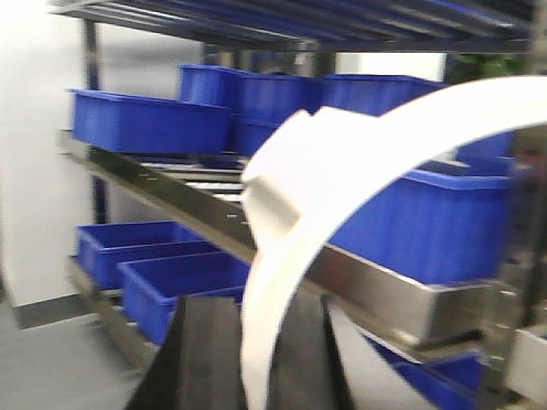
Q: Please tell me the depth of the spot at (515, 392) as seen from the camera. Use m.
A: 0.769 meters
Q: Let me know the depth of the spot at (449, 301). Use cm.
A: 78.7 centimeters
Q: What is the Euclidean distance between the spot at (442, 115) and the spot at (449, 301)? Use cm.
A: 74.4 centimeters
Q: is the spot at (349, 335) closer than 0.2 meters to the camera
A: yep
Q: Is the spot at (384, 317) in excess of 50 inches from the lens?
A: nope
